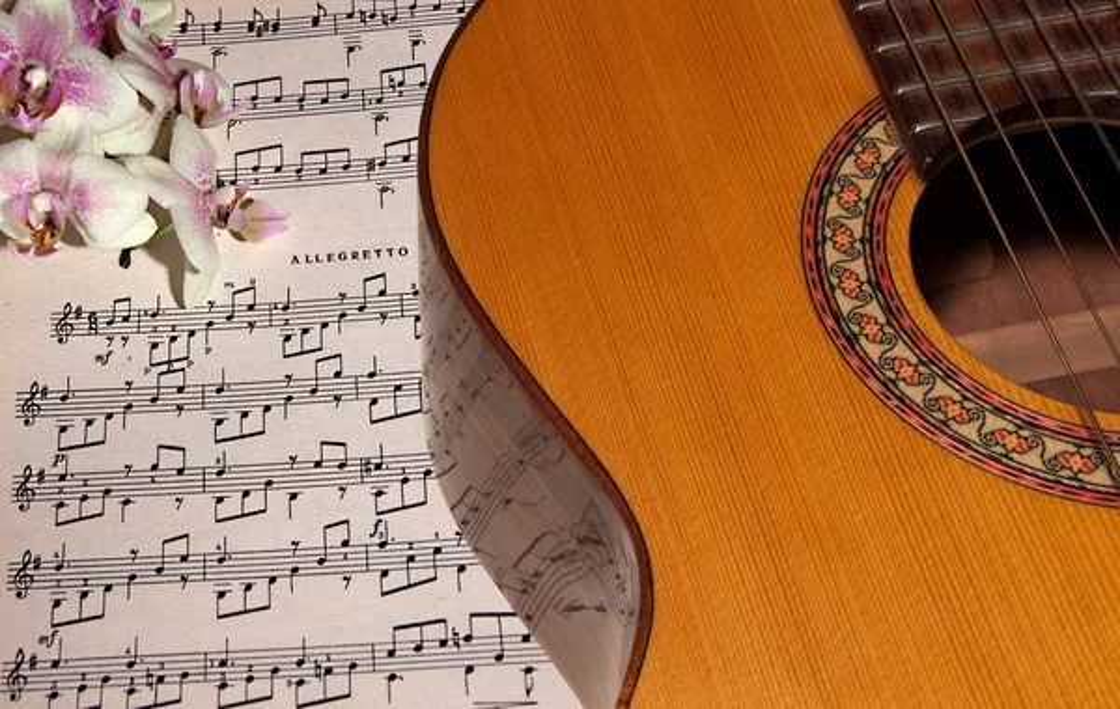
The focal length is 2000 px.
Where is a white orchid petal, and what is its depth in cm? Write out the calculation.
Pixel: (105, 198)
Edge pixels: (79, 155), (124, 232)
Apparent size = sqrt((124 - 79)^2 + (232 - 155)^2) = 89 px
Physical size ≈ 2.1 cm
Depth = focal length * physical size / apparent size = 2000 * 2.1 / 89 = 47.2 cm
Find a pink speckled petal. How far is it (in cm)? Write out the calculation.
Pixel: (96, 88)
Edge pixels: (66, 51), (126, 122)
Apparent size = sqrt((126 - 66)^2 + (122 - 51)^2) = 93 px
Physical size ≈ 2.1 cm
Depth = focal length * physical size / apparent size = 2000 * 2.1 / 93 = 45.2 cm
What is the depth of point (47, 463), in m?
0.494
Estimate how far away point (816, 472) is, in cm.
38.1
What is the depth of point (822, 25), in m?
0.432
